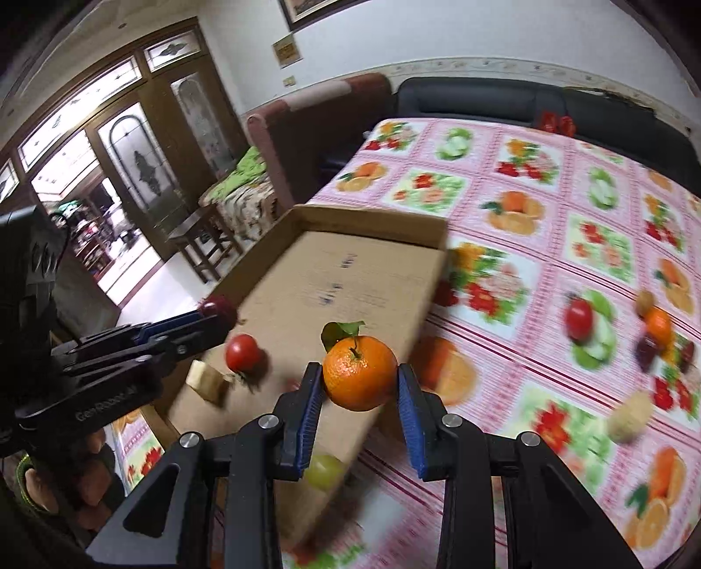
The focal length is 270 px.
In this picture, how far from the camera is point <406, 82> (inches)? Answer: 46.7 in
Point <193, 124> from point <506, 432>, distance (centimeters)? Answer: 339.8 cm
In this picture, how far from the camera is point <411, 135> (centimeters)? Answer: 40.5 cm
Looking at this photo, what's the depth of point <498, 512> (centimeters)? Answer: 10.4 cm
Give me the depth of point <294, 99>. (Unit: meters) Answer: 1.007 m
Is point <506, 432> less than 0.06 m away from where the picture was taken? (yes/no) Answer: No
